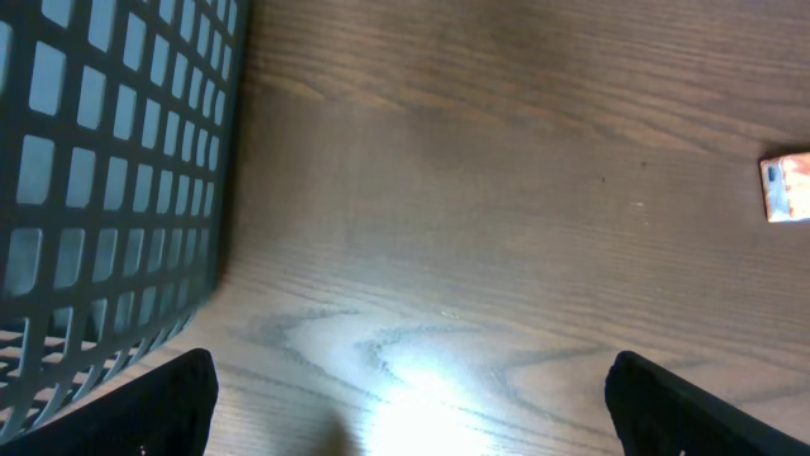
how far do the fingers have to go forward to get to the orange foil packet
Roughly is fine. 250 mm
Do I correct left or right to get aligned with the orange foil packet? Right
